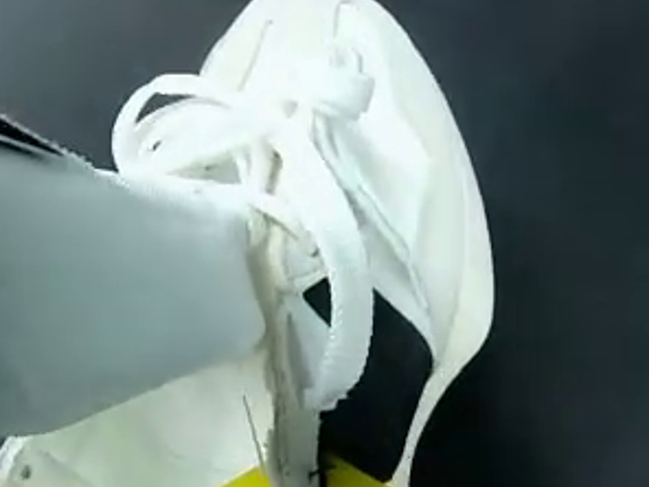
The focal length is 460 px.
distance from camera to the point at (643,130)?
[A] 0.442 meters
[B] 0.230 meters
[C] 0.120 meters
B
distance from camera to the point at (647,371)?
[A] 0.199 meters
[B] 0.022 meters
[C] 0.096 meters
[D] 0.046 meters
A
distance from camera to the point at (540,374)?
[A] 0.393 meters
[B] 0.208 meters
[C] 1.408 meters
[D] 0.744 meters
B
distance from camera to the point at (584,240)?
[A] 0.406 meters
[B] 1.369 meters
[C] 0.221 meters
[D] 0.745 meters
C
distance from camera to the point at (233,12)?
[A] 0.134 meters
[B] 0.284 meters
B
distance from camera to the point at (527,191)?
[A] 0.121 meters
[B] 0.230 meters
B
